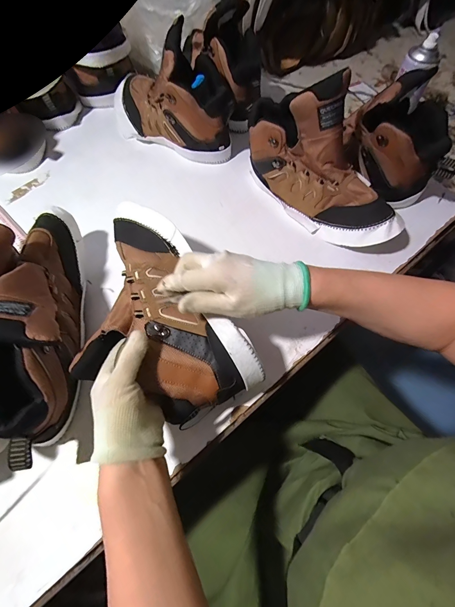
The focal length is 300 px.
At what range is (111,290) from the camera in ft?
1.505

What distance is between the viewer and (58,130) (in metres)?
0.636

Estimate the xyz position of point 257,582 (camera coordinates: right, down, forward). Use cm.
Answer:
(4.4, 40.7, 43.1)

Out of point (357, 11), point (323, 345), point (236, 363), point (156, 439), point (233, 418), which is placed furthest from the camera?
point (357, 11)

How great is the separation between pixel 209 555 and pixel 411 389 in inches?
35.07

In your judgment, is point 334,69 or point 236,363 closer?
point 236,363

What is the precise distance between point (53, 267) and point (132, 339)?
7.51 inches

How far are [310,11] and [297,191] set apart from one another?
57.1cm

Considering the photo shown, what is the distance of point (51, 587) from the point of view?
0.311 metres

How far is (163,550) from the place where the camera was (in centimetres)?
23.6

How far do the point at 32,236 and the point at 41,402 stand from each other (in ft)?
0.710

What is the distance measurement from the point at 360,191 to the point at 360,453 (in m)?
0.387

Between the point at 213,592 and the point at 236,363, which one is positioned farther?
the point at 213,592

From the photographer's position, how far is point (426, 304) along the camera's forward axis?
0.293 metres

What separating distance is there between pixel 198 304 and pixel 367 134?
39.0 cm

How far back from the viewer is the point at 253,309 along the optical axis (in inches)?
11.44

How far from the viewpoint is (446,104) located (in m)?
0.734

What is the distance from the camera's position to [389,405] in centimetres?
54.2

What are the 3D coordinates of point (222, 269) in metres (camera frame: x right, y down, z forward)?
(-0.005, -0.032, 0.279)

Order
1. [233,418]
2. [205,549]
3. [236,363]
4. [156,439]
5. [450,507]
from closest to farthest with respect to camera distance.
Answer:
[450,507] < [156,439] < [236,363] < [233,418] < [205,549]

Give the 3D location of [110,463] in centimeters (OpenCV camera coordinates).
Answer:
(-9.6, 13.1, 24.1)

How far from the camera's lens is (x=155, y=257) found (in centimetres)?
36.7

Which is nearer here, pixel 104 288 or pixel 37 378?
pixel 37 378
